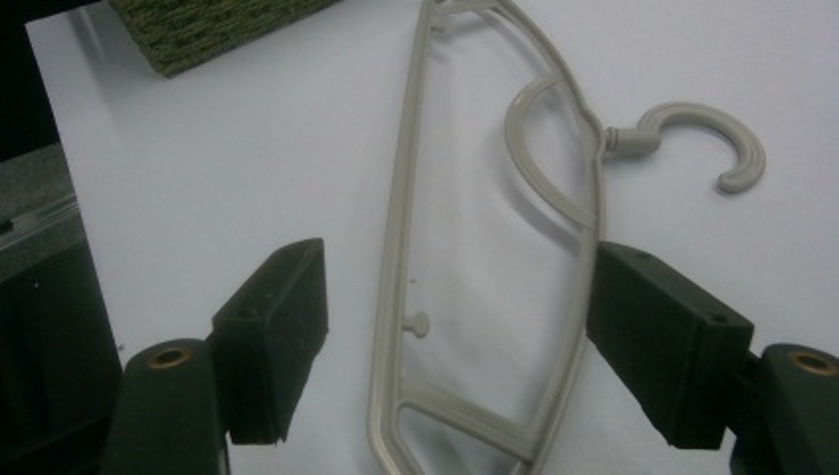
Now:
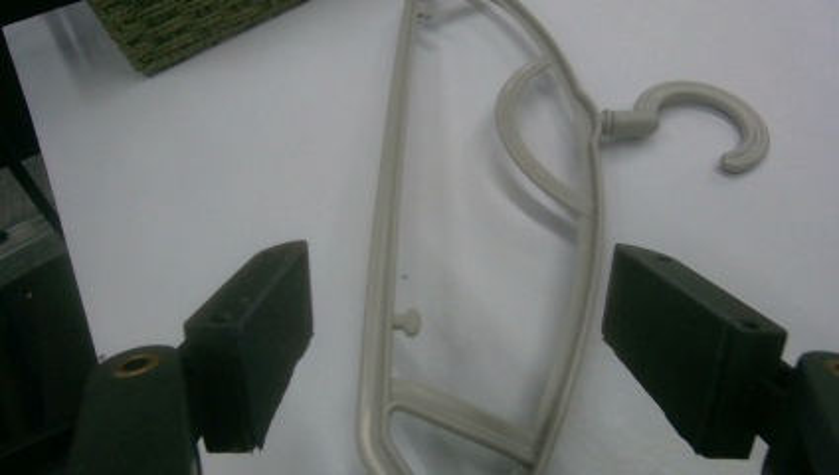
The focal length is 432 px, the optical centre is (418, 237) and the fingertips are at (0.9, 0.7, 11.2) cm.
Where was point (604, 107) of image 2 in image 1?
[608, 125]
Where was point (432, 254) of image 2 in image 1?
[440, 260]
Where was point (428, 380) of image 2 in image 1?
[434, 380]
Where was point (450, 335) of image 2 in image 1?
[455, 338]
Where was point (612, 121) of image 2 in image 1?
[616, 139]
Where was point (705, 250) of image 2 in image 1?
[701, 265]
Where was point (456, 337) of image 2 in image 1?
[461, 340]
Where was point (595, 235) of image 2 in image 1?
[595, 247]
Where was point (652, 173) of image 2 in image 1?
[652, 190]
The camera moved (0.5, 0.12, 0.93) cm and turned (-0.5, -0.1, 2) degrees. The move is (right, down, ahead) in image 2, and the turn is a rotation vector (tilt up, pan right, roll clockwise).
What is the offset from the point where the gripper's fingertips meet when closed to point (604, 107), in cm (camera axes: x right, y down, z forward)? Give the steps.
Same point in image 1: (608, 125)
Lens distortion: small
Corrected for the turn = (608, 125) rotated by (0.5, 0.1, -2) degrees = (605, 114)
Disparity in y = 114 − 107 = 7 px, too small to triangulate
Depth by eye ≈ 24.1 cm
Right of the camera = (x − centre x) × depth ÷ focal length = (604 − 418) × 24.1 ÷ 432 = 10.4 cm
Down from the camera = (y − centre y) × depth ÷ focal length = (107 − 237) × 24.1 ÷ 432 = -7.3 cm
From the fingertips = (right, down, depth) − fingertips = (10.4, -7.3, 24.1) − (0.9, 0.7, 11.2) = (9.5, -8.0, 12.9) cm
Between the fingers? no
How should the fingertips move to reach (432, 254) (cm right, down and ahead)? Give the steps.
Same point in image 1: (440, 260)
Lens distortion: small
Corrected for the turn = (440, 260) rotated by (0.5, 0.1, -2) degrees = (441, 255)
Disparity in x = 441 − 432 = 9 px, too small to triangulate
Depth by eye ≈ 19.9 cm
Right of the camera = (x − centre x) × depth ÷ focal length = (432 − 418) × 19.9 ÷ 432 = 0.6 cm
Down from the camera = (y − centre y) × depth ÷ focal length = (254 − 237) × 19.9 ÷ 432 = 0.8 cm
From the fingertips = (right, down, depth) − fingertips = (0.6, 0.8, 19.9) − (0.9, 0.7, 11.2) = (-0.3, 0.1, 8.7) cm
Between the fingers? no
